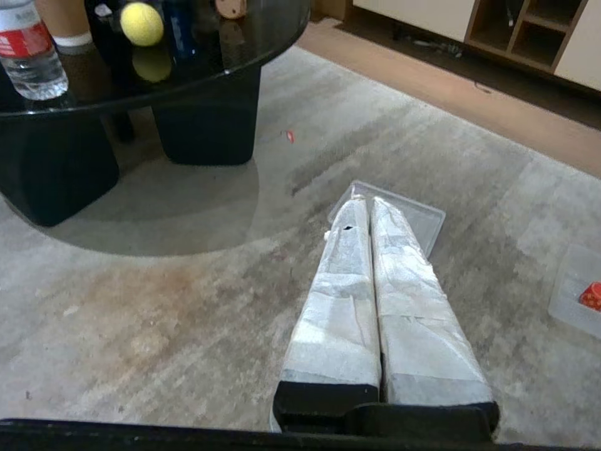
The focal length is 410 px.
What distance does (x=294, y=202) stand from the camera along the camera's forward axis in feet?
3.626

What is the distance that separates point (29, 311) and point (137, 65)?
21.85 inches

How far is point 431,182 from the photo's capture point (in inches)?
46.24

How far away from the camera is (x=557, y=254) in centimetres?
98.4

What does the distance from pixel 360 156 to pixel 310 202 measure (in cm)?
26.9

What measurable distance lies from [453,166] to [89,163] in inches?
39.84

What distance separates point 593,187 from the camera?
1.172 meters

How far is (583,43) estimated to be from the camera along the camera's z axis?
4.453 ft

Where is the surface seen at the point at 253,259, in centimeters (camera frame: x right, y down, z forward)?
(-11.0, 8.1, 96.4)

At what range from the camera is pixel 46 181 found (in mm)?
946

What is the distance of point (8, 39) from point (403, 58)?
156.9 centimetres

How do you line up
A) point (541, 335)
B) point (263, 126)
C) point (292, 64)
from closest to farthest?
point (541, 335) → point (263, 126) → point (292, 64)

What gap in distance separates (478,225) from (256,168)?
2.112 feet

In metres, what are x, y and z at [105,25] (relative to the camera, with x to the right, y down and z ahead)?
(-0.372, -0.384, 0.806)

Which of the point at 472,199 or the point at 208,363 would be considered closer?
the point at 208,363

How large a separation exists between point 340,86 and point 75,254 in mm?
1091

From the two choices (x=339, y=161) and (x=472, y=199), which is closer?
(x=472, y=199)

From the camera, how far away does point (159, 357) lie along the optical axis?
793 millimetres

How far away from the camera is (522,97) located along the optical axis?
1562 millimetres

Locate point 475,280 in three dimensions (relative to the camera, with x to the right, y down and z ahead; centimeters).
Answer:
(41.2, 13.0, 92.2)

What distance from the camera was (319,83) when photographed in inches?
62.75

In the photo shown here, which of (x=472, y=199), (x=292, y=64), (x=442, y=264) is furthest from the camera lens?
(x=292, y=64)

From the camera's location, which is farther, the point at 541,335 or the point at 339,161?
the point at 339,161
